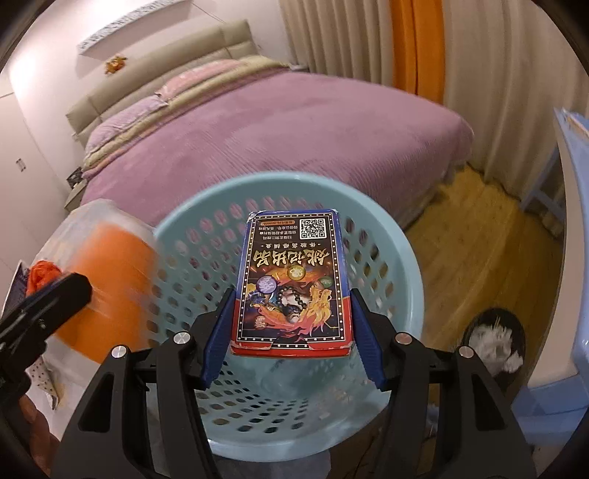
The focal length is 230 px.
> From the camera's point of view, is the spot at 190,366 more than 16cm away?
no
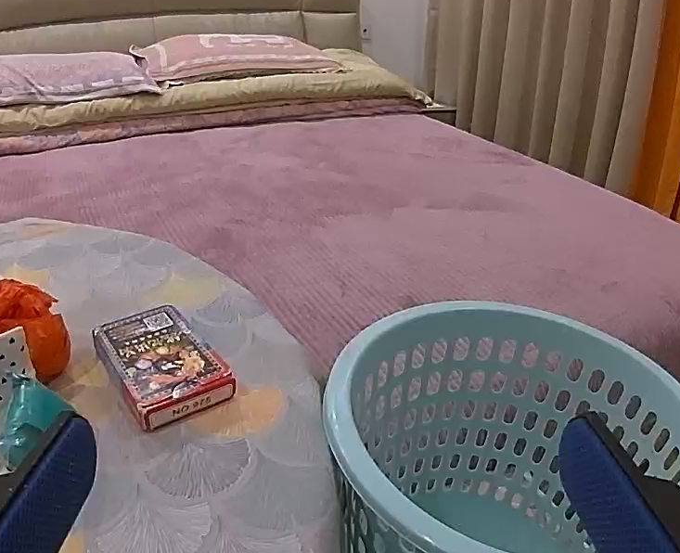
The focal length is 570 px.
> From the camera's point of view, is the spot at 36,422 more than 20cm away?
yes
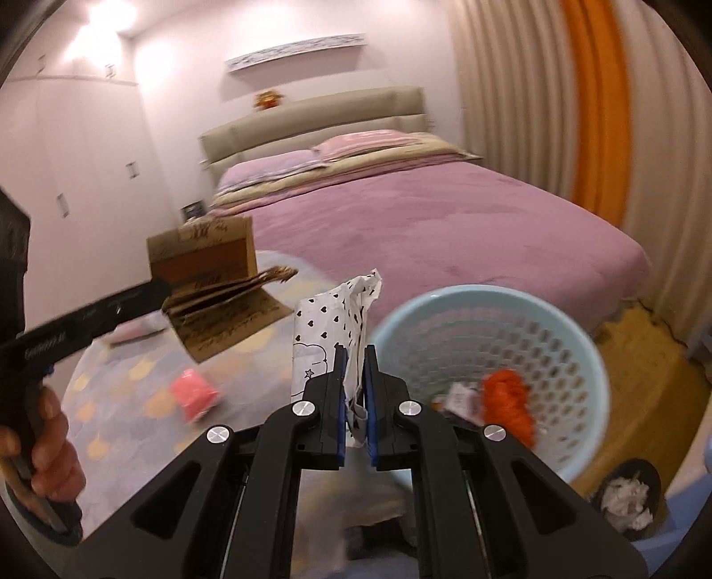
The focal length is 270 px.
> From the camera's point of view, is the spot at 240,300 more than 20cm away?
no
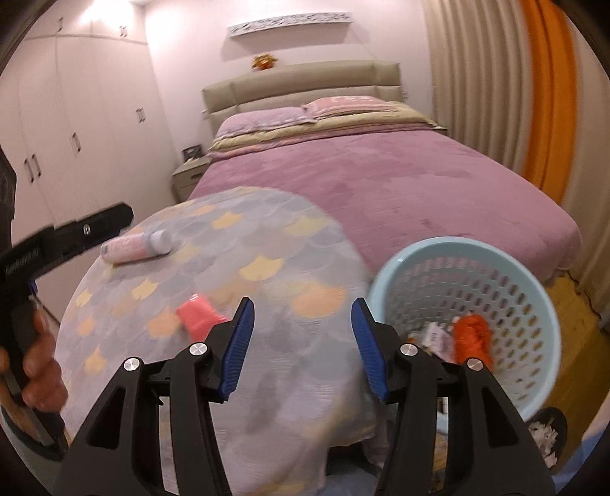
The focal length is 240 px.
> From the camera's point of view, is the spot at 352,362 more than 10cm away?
yes
